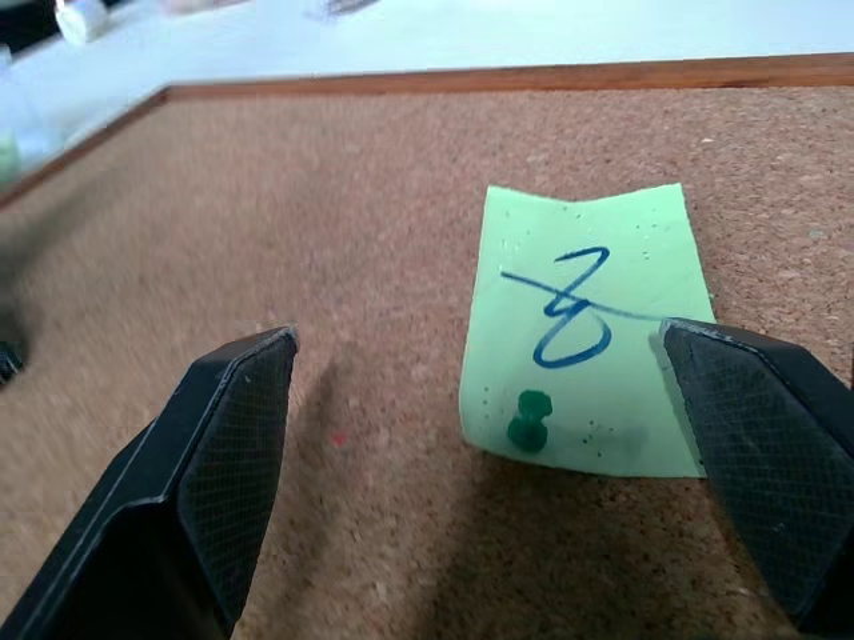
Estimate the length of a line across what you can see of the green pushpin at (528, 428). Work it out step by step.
Actual size ≈ 1.4 cm
Edge pixels: (521, 449), (542, 392)
Size in the image = √((542 - 521)² + (449 - 392)²) = 61 px
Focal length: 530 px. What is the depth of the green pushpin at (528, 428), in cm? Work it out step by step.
Distance = focal length × actual size / size in the image = 530 × 1.4 / 61 = 12.2 cm
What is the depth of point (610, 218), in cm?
15.2
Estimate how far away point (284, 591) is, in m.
0.101
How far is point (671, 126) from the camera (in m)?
0.182
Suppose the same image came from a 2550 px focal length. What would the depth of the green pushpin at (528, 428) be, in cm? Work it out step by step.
Distance = focal length × actual size / size in the image = 2550 × 1.4 / 61 = 58.5 cm
